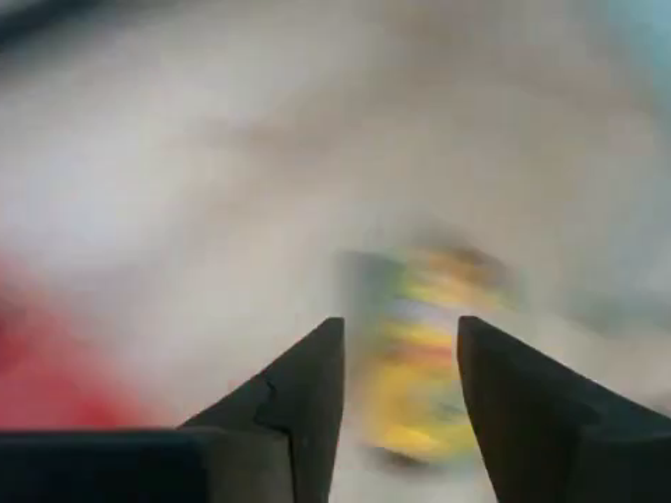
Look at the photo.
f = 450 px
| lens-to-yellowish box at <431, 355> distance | 228 mm |
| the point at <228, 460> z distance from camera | 37 mm |
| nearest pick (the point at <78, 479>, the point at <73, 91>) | the point at <78, 479> |
